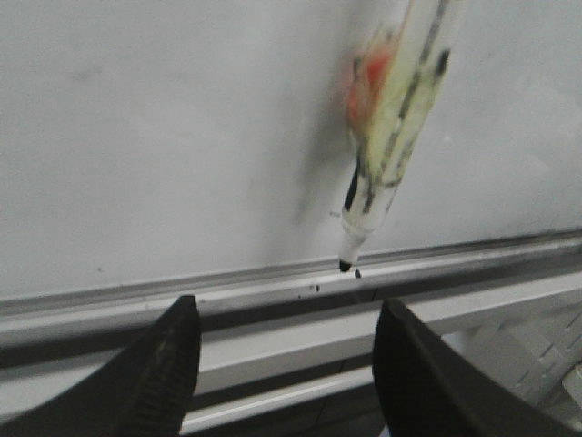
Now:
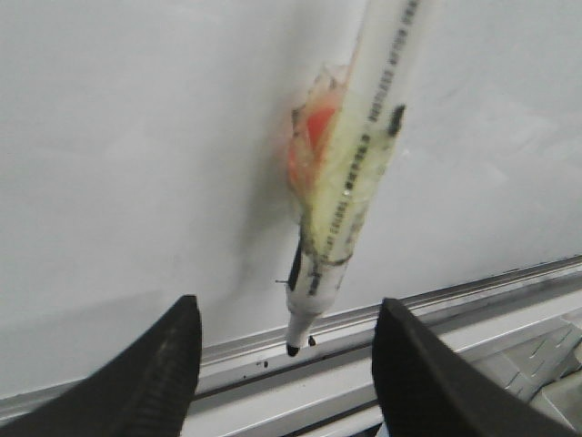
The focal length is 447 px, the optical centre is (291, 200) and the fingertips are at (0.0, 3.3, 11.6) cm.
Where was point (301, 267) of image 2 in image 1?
[357, 190]
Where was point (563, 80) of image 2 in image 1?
out of view
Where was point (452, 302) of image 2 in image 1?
[488, 255]
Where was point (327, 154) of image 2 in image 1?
[384, 91]
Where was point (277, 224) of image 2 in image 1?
[334, 162]
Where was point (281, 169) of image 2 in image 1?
[342, 110]
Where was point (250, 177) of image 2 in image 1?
[315, 117]
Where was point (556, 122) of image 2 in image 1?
out of view
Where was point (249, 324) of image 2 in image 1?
[305, 250]
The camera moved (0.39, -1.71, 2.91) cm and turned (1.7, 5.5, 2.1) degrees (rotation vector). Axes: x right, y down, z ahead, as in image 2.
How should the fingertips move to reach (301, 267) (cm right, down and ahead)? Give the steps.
In image 1: (357, 190)
Lens distortion: small
Corrected for the turn = (357, 190) rotated by (-1.7, -5.5, -2.1) degrees = (313, 202)
Parallax in y = 202 - 267 = -65 px
Pixels from centre = 202 - 200 = 2 px
Depth = (focal length * move down - pixels from centre * move ahead) / parallax = (447 * (-1.71) - 2 * 2.91) / (-65) = (-764.37 - 5.82) / (-65) = -770.19 / (-65) = 11.8 cm
Right of the camera = (x - centre x) * depth / focal length = (301 - 291) * 11.8 / 447 = 0.3 cm
Down from the camera = (y - centre y) * depth / focal length = (267 - 200) * 11.8 / 447 = 1.8 cm
From the fingertips = (right, down, depth) - fingertips = (0.3, 1.8, 11.8) - (0.0, 3.3, 11.6) = (0.3, -1.5, 0.2) cm
Would closing now pinch that exact spot? maybe
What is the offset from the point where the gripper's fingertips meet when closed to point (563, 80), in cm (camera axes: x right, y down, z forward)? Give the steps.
In image 1: out of view, so can't triangulate
Estimated depth ≈ 16.3 cm
Right of the camera = (x - centre x) * depth / focal length = (563 - 291) * 16.3 / 447 = 9.9 cm
Down from the camera = (y - centre y) * depth / focal length = (80 - 200) * 16.3 / 447 = -4.4 cm
From the fingertips = (right, down, depth) - fingertips = (9.9, -4.4, 16.3) - (0.0, 3.3, 11.6) = (9.9, -7.7, 4.7) cm
Would closing now pinch that exact spot? no
